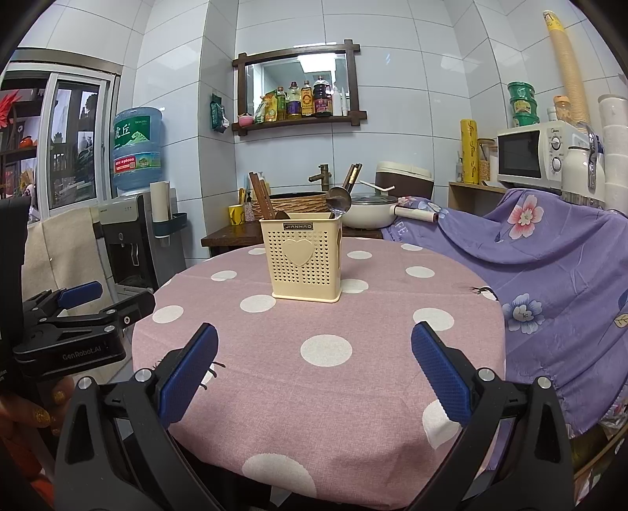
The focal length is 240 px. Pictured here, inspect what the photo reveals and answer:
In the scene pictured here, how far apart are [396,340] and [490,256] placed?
21.86 inches

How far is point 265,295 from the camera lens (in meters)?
0.483

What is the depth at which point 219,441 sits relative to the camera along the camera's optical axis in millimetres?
171

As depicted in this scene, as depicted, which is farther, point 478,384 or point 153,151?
point 153,151

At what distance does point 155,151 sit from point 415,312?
3.879 feet

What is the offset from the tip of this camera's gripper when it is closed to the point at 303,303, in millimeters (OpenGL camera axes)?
(-21, -57, -318)

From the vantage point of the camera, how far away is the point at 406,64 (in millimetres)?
1047

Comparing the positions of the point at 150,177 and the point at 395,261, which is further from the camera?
the point at 150,177

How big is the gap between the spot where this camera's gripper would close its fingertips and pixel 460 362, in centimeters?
7.9

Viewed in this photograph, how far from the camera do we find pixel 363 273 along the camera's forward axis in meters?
0.556

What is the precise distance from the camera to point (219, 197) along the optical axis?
47.46 inches

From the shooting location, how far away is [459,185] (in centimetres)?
111.1

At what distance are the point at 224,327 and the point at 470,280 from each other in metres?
0.520

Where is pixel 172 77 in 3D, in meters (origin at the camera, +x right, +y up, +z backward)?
(-0.739, 0.917, -0.844)

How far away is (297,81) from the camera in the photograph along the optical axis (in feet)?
3.894

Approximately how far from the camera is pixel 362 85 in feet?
3.732

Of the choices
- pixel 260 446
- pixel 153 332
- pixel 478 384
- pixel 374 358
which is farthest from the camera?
pixel 153 332

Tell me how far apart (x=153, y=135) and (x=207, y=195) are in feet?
1.371

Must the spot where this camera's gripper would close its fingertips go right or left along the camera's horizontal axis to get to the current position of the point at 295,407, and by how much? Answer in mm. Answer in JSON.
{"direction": "left", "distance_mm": 21}

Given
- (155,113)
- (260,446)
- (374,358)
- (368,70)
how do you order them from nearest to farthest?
(260,446) → (374,358) → (155,113) → (368,70)

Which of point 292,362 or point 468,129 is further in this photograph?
point 468,129

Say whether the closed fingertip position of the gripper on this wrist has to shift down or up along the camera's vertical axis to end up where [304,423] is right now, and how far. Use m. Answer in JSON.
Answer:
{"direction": "down", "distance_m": 0.134}

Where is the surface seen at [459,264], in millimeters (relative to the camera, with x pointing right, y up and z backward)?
(388, -30, -558)

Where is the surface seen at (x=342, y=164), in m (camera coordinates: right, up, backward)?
(0.166, 0.505, -1.304)

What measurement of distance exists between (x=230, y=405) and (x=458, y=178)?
1493 millimetres

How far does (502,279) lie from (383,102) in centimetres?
112.9

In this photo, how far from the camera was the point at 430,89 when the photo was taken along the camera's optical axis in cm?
108.0
